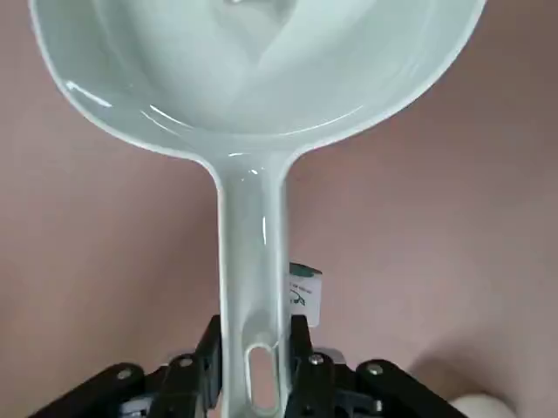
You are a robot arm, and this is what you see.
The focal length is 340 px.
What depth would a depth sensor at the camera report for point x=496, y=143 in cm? 38.5 centimetres
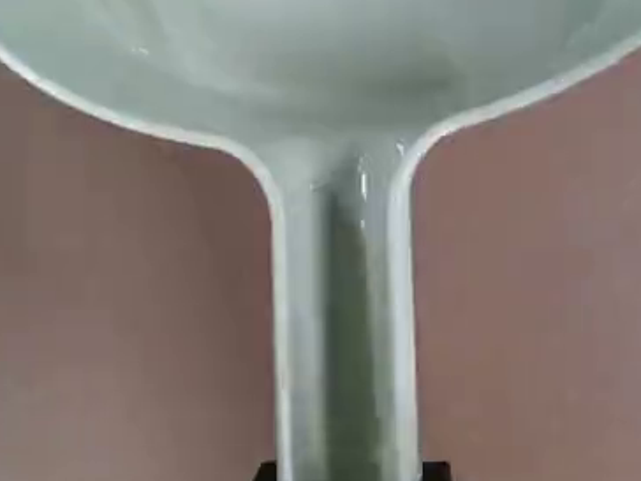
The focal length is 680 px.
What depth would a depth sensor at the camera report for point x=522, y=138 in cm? 48.9 centimetres
